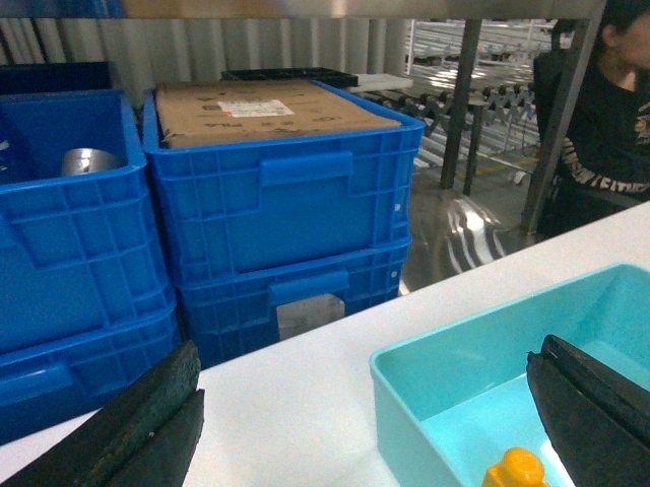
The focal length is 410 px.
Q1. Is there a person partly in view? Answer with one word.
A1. Yes

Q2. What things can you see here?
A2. I can see blue crates, a cardboard box, a turquoise bin with an orange object in it, a white surface, metal posts, dark gripper fingers and part of a person.

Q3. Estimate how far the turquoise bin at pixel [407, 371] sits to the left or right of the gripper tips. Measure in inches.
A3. right: 2.0 inches

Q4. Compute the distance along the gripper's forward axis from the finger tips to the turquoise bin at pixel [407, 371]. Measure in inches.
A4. 6.3 inches

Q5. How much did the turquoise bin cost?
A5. The photo doesn't show what the bin cost, so I can't tell.

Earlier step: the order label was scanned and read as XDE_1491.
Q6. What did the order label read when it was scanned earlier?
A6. It read XDE_1491.

